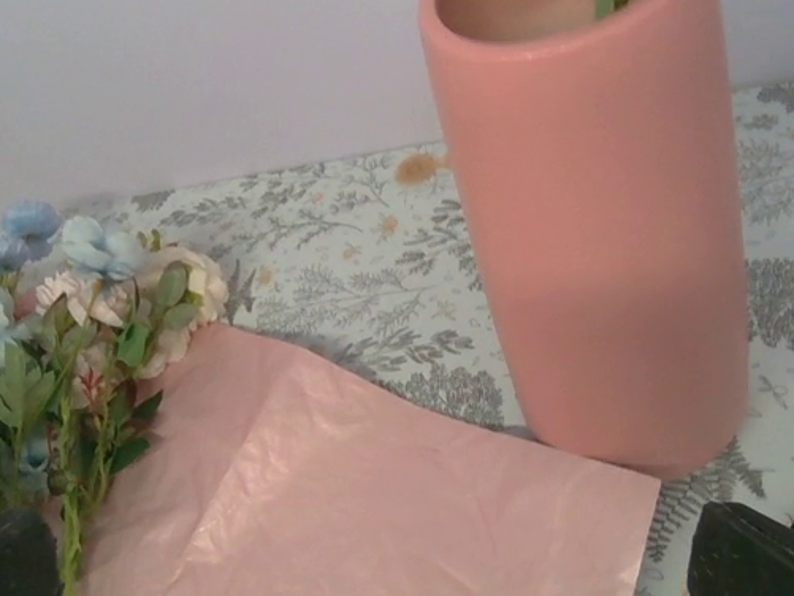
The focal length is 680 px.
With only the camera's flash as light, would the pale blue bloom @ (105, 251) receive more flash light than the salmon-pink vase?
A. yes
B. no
B.
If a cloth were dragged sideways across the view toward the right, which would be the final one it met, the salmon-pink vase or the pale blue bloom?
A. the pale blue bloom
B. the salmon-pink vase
B.
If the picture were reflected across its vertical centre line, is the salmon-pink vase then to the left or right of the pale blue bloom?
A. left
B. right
A.
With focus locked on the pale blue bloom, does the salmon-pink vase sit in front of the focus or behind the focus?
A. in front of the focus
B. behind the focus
A.
